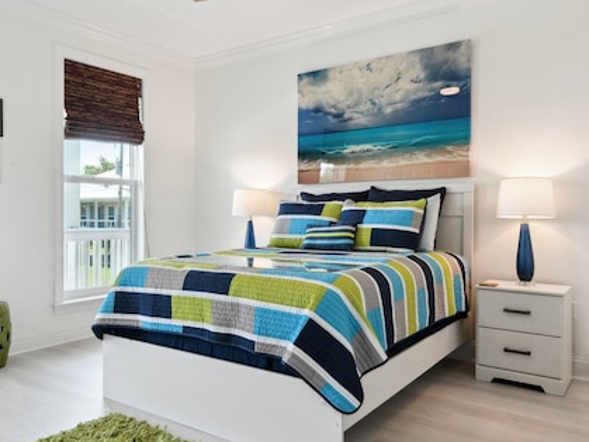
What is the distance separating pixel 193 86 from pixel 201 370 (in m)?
3.57

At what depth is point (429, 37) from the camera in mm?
3834

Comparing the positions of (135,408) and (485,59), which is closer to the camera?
(135,408)

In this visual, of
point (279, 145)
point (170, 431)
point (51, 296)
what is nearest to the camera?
point (170, 431)

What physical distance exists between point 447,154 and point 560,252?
985mm

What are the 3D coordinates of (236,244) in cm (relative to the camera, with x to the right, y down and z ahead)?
(-56, 22, 487)

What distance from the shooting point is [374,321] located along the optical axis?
2.20m

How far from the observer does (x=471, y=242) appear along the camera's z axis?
11.8 feet

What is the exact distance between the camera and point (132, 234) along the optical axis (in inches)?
179

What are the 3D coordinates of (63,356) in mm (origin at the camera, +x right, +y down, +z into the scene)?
(-1623, 954, 3485)

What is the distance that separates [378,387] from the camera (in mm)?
2251

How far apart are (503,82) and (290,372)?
2594mm

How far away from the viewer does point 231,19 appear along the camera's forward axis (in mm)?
4044

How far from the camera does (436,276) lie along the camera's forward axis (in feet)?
9.73

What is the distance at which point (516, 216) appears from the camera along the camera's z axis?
3137mm

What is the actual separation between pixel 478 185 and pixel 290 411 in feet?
7.50

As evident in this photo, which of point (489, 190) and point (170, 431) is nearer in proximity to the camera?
point (170, 431)

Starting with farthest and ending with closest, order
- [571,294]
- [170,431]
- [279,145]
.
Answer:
1. [279,145]
2. [571,294]
3. [170,431]

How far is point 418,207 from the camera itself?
3450 millimetres

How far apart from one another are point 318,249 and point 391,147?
1101 millimetres

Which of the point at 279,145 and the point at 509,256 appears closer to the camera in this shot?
the point at 509,256

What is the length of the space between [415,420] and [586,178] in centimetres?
188

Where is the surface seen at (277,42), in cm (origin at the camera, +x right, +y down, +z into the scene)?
(-16, -158, 454)
